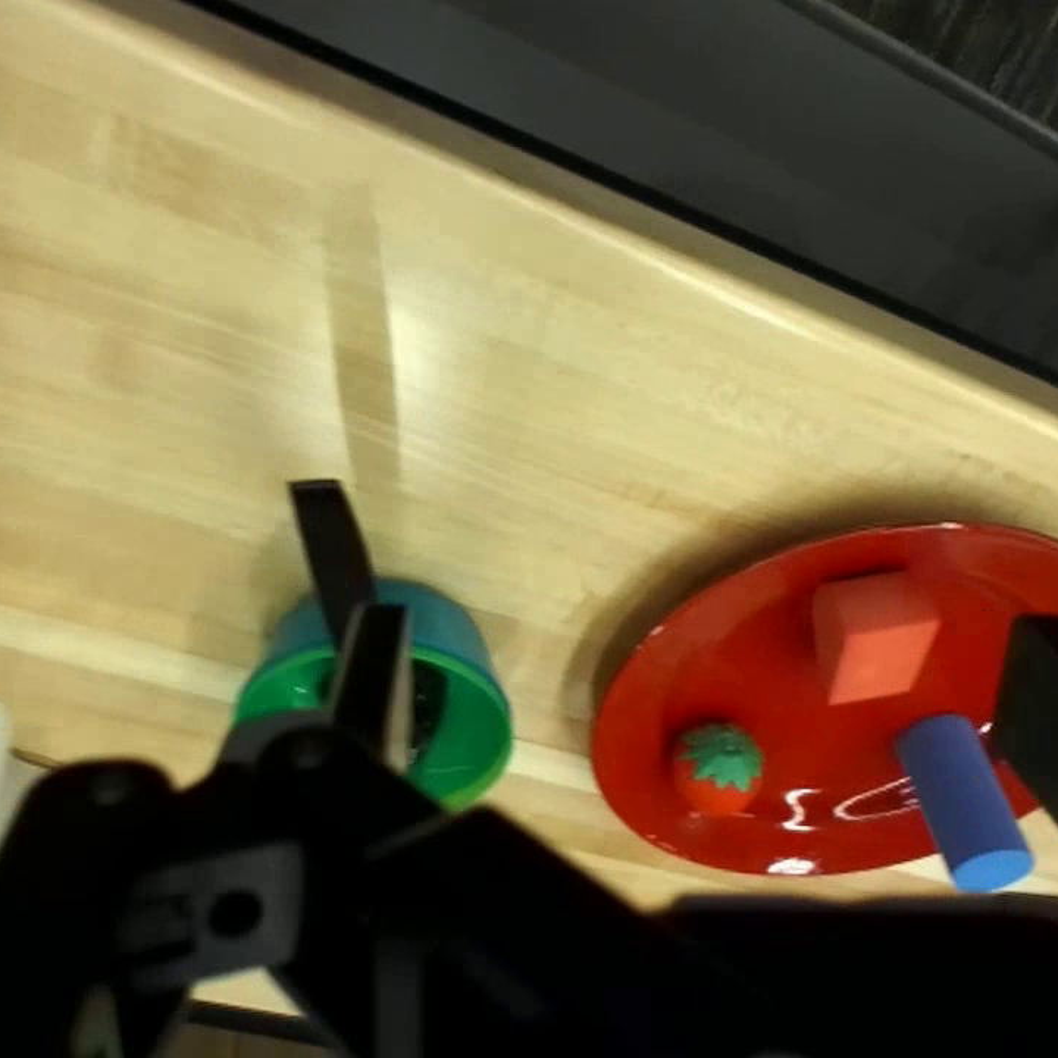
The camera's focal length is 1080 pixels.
Input: Tell me how far into the scene the green bowl at pixel <469, 728> sits, measured from the camera.
Output: It's roughly 47.7 centimeters from the lens.
Input: How broad is the upright blue cylinder at pixel <958, 800>?
Output: Close to 3.7 centimeters.
Input: Which of the upright blue cylinder at pixel <958, 800> and the red block at pixel <876, 635> is at the front, depth-wise?
Output: It's the red block.
Input: The green bowl at pixel <469, 728> from the red block at pixel <876, 635>, distance?
Output: It comes to 17.7 centimeters.
Input: The red plate at pixel <775, 617> and the upright blue cylinder at pixel <958, 800>: distance?
Output: Somewhere around 12.6 centimeters.
